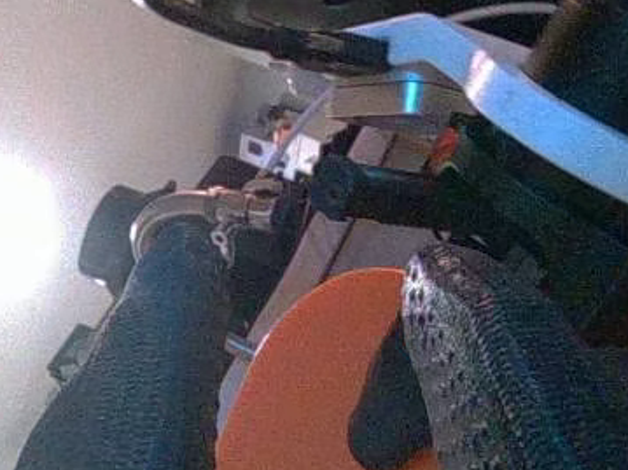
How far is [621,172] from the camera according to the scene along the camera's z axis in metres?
0.13

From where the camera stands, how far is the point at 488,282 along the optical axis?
0.269ft

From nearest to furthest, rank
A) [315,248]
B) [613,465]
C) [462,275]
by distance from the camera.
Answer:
[613,465] → [462,275] → [315,248]

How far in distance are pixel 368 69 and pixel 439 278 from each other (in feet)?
0.31

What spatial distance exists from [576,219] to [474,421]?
0.08m

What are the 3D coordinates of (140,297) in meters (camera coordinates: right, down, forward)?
(-0.019, 0.007, 0.076)

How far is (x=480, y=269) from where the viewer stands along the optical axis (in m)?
0.09

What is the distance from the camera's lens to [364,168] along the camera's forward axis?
0.498 feet

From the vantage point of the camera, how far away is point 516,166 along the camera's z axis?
14.8 cm

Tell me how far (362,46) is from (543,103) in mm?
48

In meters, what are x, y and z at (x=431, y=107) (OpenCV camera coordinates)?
(0.028, -0.031, 0.173)

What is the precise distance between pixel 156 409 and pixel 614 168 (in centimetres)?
10.1

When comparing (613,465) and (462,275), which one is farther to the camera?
(462,275)

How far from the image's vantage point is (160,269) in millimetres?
82

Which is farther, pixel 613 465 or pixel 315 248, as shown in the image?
pixel 315 248

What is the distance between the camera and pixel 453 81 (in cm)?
16.5

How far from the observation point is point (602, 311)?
0.465 feet

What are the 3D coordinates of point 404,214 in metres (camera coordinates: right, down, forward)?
(0.019, -0.005, 0.157)

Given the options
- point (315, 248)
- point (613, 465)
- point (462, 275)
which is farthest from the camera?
point (315, 248)

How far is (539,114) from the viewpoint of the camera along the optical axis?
138mm

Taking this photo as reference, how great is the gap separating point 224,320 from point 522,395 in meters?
0.03
